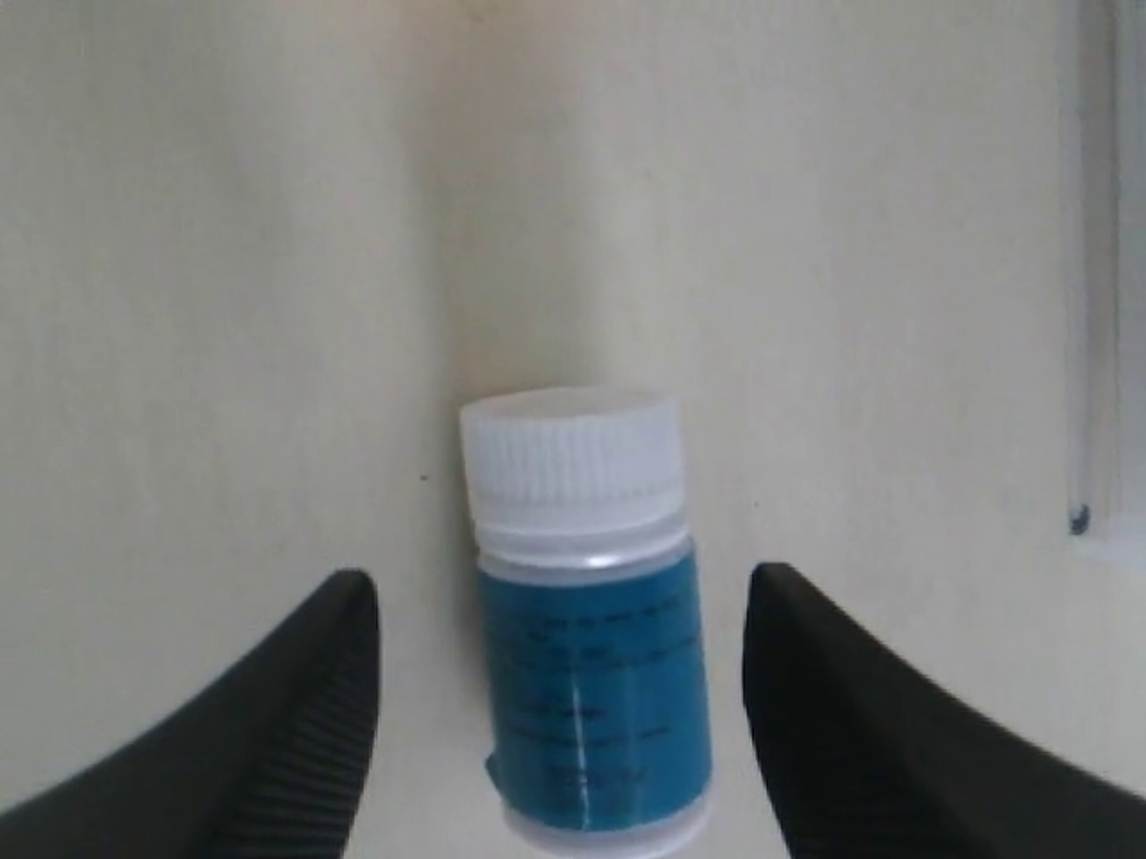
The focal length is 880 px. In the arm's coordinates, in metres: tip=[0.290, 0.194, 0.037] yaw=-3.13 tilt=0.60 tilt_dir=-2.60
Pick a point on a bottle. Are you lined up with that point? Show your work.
Bottle: at (591, 682)
Where the gripper would land, going straight down: (504, 591)
Error right in the picture: about 0.010 m
Error up in the picture: about -0.013 m
Picture right, in the arm's axes = (cos(yaw), sin(yaw)) = (cos(-3.13), sin(-3.13)) = (-1.000, -0.012)
Picture up, in the arm's axes = (-sin(yaw), cos(yaw)) = (0.012, -1.000)
Move = error right * picture right + error up * picture up = 0.010 * (-1.000, -0.012) + (-0.013) * (0.012, -1.000) = (-0.010, 0.013) m
New position = tip + move = (0.290, 0.194) + (-0.010, 0.013) = (0.280, 0.207) m
Length of the move = sqrt((-0.010)^2 + 0.013^2) = 0.016 m
Lined up (within 0.02 m)? 0.016 < 0.02, so yes
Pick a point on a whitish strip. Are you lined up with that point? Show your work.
Whitish strip: at (1096, 267)
Where the gripper would land, going straight down: (504, 591)
Error right in the picture: about 0.192 m
Error up in the picture: about 0.061 m
Picture right, in the arm's axes = (cos(yaw), sin(yaw)) = (cos(-3.13), sin(-3.13)) = (-1.000, -0.012)
Picture up, in the arm's axes = (-sin(yaw), cos(yaw)) = (0.012, -1.000)
Move = error right * picture right + error up * picture up = 0.192 * (-1.000, -0.012) + 0.061 * (0.012, -1.000) = (-0.191, -0.063) m
New position = tip + move = (0.290, 0.194) + (-0.191, -0.063) = (0.099, 0.131) m
Length of the move = sqrt((-0.191)^2 + (-0.063)^2) = 0.201 m
Lined up (within 0.02 m)? 0.201 >= 0.02, so no
